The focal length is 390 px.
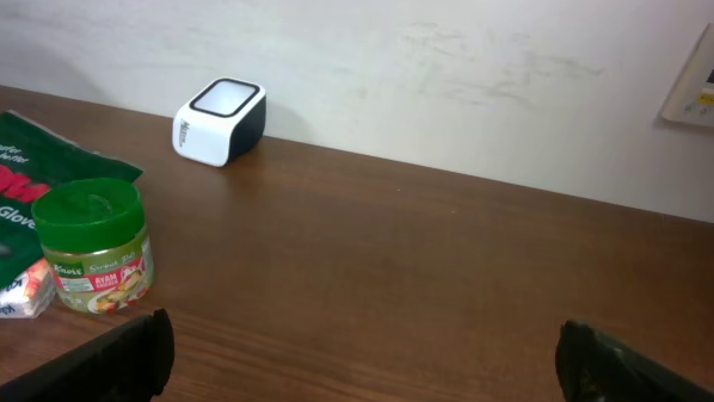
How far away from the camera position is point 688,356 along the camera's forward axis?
349 mm

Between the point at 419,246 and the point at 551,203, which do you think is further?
the point at 551,203

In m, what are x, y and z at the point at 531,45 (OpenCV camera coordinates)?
(0.239, -0.212, 0.525)

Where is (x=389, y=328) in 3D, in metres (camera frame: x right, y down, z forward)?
(0.027, 0.107, 0.325)

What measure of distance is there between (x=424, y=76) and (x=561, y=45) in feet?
0.611

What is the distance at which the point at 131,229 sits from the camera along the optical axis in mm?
279

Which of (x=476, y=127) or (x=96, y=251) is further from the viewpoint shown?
(x=476, y=127)

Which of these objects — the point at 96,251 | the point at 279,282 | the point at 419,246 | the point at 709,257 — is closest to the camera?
the point at 96,251

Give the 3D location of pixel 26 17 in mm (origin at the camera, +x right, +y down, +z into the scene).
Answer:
(-533, -297, 615)

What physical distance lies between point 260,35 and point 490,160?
1.313ft

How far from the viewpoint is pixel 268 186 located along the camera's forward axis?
0.502 meters

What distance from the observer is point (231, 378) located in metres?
0.265

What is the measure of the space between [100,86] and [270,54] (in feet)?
1.035

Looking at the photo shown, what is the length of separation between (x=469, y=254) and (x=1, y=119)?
49.3cm

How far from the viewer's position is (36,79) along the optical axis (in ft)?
2.185

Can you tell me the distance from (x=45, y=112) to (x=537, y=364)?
754 mm

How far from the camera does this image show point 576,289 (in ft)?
1.345

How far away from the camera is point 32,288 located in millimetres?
279

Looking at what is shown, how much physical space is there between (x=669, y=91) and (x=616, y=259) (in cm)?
25.3

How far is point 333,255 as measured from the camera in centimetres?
39.8

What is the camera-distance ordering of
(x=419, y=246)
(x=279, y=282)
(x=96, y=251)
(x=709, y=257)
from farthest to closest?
(x=709, y=257), (x=419, y=246), (x=279, y=282), (x=96, y=251)

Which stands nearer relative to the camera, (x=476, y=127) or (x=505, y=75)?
(x=505, y=75)

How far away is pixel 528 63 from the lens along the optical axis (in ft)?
1.761
